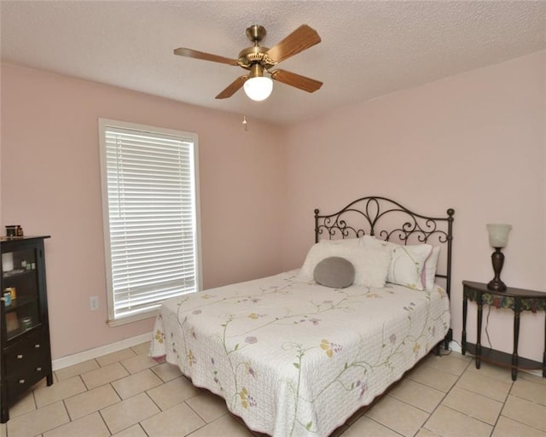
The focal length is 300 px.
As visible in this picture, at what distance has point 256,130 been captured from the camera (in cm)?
396

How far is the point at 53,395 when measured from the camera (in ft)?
7.17

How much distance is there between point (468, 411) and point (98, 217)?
128 inches

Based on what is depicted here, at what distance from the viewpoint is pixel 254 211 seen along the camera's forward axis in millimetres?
3961

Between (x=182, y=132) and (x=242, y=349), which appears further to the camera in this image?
(x=182, y=132)

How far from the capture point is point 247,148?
3865 mm

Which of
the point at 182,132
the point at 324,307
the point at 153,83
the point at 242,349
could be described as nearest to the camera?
the point at 242,349

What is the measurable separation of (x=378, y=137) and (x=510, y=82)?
114cm

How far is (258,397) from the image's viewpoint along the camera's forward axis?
1560 mm

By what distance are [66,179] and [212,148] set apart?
4.88 feet

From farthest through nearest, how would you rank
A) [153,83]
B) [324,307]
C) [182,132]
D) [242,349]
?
[182,132]
[153,83]
[324,307]
[242,349]

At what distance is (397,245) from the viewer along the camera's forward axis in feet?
9.45

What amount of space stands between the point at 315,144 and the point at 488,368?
9.38 feet

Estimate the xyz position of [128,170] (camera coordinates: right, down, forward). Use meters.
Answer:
(-1.39, -0.46, 2.90)

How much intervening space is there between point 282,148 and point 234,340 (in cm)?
308

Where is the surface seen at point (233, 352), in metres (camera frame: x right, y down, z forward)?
(-0.22, 0.75, 1.69)

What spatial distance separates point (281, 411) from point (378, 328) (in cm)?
83

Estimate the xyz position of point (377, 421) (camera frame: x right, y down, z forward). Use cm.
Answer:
(65, 126, 188)

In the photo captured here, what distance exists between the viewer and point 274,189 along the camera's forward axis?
4188 mm

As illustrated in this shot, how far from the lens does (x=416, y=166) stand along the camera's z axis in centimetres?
294

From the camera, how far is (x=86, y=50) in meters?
2.13

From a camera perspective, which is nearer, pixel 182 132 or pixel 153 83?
pixel 153 83
